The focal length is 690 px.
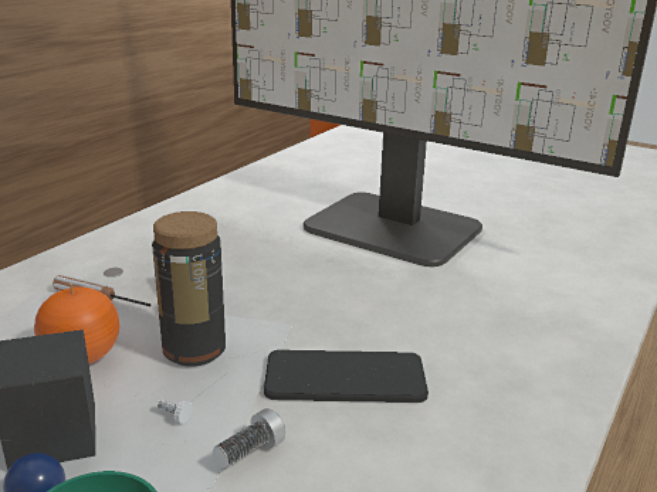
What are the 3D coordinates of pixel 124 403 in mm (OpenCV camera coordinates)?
(-185, 142, 620)

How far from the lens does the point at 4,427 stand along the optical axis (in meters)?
0.52

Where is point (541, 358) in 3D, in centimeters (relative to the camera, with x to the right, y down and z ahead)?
(21.6, 11.4, 70.2)

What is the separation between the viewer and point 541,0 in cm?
77.0

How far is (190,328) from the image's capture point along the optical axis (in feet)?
2.13

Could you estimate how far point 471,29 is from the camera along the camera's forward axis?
82.3 cm

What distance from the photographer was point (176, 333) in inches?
25.66

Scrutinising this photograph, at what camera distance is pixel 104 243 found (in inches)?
36.42

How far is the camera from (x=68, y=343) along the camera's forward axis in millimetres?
562

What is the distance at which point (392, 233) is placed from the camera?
3.122 feet

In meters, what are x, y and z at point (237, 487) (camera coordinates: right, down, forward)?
(-0.071, 0.187, 0.532)

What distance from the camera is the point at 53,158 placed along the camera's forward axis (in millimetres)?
1145
